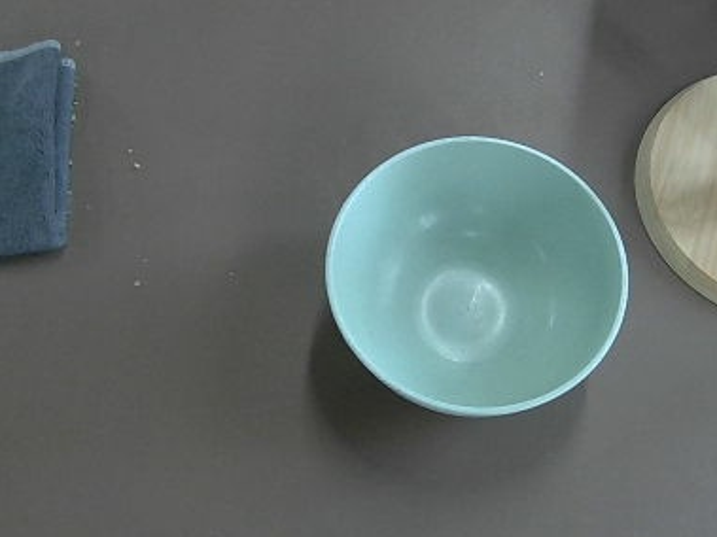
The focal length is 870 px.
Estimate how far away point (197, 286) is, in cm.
43.8
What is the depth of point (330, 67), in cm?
49.0
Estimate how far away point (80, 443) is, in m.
0.41
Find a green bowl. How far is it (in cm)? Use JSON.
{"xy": [479, 263], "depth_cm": 43.3}
